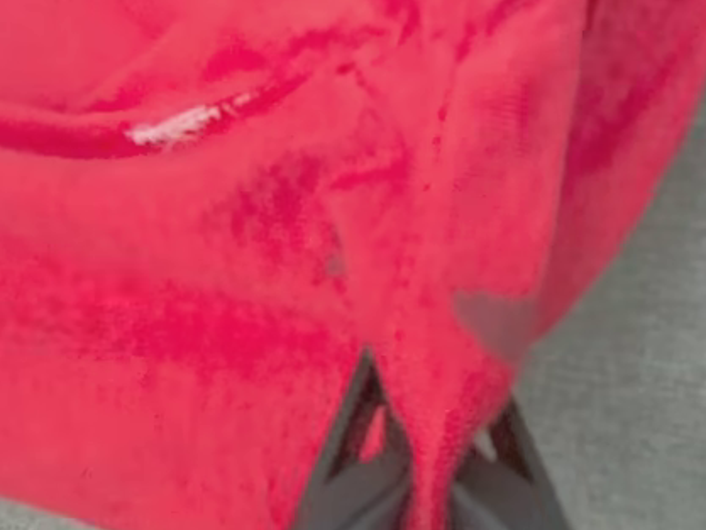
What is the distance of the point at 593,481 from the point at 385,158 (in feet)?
0.238

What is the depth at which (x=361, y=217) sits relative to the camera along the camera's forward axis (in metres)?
0.154

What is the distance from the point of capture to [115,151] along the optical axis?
188 millimetres

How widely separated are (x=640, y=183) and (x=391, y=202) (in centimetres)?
4.6

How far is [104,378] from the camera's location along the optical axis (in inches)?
7.47

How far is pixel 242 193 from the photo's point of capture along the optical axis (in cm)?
16.6

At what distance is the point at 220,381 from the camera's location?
6.98 inches

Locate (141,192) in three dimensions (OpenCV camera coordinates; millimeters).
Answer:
(-43, -15, 175)

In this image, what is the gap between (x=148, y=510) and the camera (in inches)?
7.42

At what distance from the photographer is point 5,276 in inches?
7.75

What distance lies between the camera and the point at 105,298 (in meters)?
0.189

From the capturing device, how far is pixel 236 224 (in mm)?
167

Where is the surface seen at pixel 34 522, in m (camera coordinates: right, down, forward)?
(-0.078, 0.063, 0.205)

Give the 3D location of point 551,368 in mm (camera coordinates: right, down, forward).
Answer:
(38, 20, 156)
